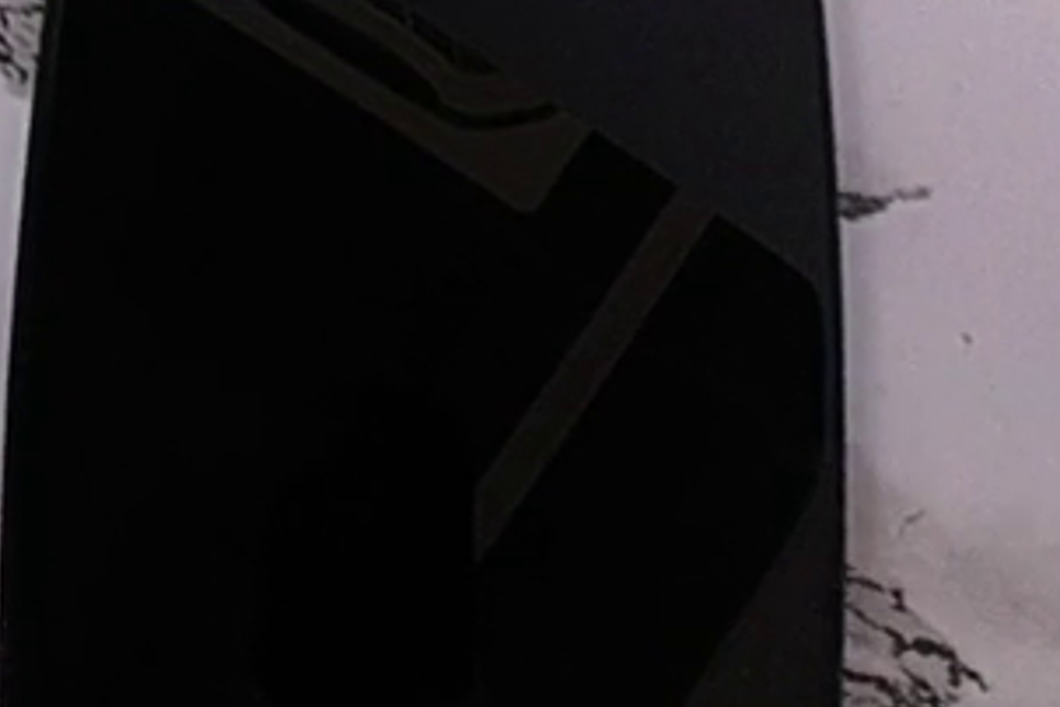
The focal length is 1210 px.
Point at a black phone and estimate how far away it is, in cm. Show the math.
Location: (421, 586)
Edge pixels: (10, 393), (840, 403)
Span in the image = sqrt((840 - 10)^2 + (403 - 393)^2) = 830 px
Actual span: about 7.2 cm
Depth = focal length * actual span / span in the image = 1210 * 7.2 / 830 = 10.5 cm
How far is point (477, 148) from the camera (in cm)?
10.3
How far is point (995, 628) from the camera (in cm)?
10.5
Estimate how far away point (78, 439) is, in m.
0.098
